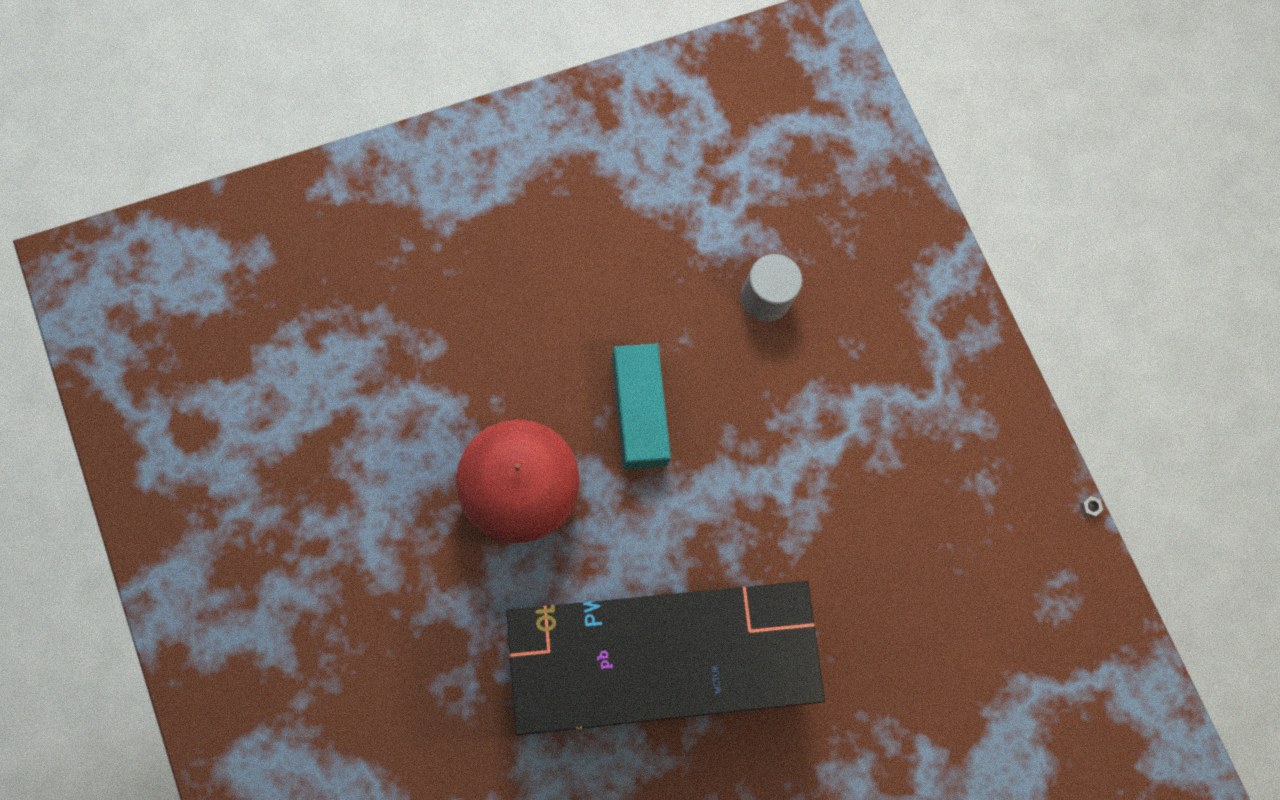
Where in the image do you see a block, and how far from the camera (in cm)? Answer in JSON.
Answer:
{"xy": [640, 407], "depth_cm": 84.3}

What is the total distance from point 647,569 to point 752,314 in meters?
0.201

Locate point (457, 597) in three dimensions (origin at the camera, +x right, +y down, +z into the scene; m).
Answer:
(-0.123, 0.133, 0.825)

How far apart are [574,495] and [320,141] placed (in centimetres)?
104.5

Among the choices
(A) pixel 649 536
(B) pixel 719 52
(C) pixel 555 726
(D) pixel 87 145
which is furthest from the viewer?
(D) pixel 87 145

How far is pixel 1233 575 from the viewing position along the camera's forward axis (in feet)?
5.345

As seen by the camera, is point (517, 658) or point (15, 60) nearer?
point (517, 658)

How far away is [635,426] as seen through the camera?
0.839 metres

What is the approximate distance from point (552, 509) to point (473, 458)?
0.198ft

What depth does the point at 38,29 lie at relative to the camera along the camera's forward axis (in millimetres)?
1679

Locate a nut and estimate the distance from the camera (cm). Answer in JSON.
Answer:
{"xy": [1095, 503], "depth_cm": 88.0}

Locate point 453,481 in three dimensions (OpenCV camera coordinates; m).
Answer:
(-0.129, 0.056, 0.845)

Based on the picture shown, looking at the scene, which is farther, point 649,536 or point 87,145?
point 87,145

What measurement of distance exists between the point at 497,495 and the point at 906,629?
301 mm

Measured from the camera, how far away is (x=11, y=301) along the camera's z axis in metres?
1.576

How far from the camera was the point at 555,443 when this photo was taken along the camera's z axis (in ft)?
2.606

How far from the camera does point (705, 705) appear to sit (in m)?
0.752

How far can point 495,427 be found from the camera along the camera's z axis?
2.619 ft

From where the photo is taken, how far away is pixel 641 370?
85.0 centimetres
